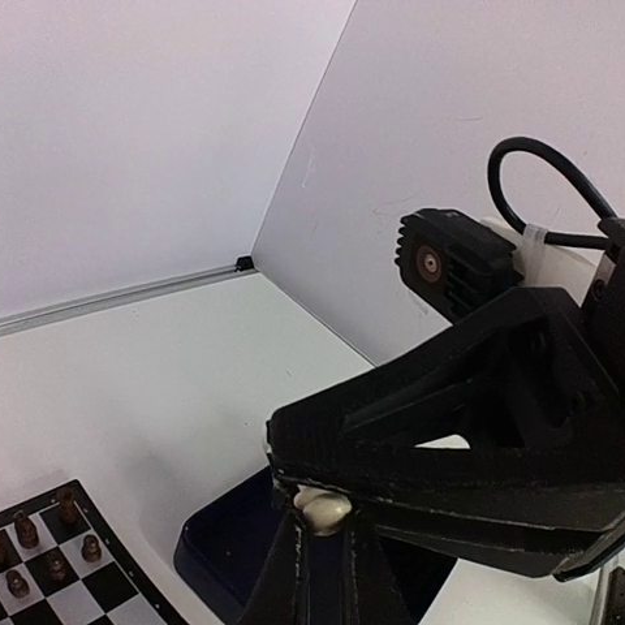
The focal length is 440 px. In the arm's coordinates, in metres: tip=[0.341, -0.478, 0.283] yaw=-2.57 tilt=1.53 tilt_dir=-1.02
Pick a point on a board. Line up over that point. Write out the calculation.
Board: pixel (107, 591)
Going straight down, the gripper lands at: (323, 534)
Gap right in the picture ≈ -0.059 m
Gap up in the picture ≈ 0.063 m, after correcting for the viewing angle (in raw pixels, the point is below the landing spot)
Picture right, in the arm's axes = (cos(yaw), sin(yaw)) = (cos(-2.57), sin(-2.57)) = (-0.841, -0.541)
Picture up, in the arm's axes = (-sin(yaw), cos(yaw)) = (0.541, -0.841)
Move = gap right × picture right + gap up × picture up = -0.059 × (-0.841, -0.541) + 0.063 × (0.541, -0.841) = (0.084, -0.021) m
New position = tip + move = (0.341, -0.478) + (0.084, -0.021) = (0.425, -0.499) m
Length of the move = √(0.084² + (-0.021)²) = 0.087 m
Lined up already (within 0.02 m)? 0.087 ≥ 0.02, so no
